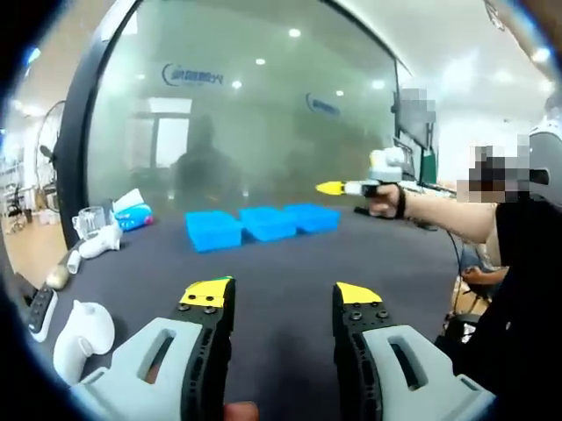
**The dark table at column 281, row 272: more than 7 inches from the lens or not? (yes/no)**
yes

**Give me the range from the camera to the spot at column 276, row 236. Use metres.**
Looks like 0.48 metres.

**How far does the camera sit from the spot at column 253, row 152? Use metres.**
It's roughly 0.70 metres from the lens.

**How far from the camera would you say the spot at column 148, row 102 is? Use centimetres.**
Approximately 43 centimetres.

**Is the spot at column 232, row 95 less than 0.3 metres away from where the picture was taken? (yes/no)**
no

